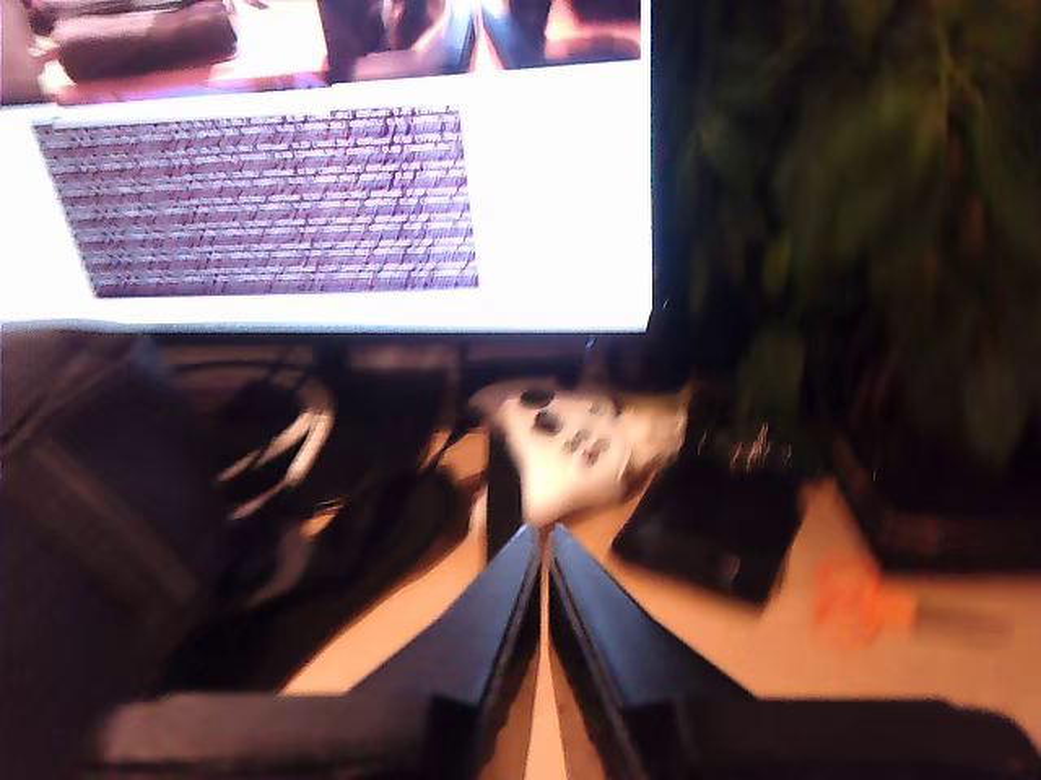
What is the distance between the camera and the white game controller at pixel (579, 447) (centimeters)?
45.3cm

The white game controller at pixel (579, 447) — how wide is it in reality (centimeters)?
7.4cm

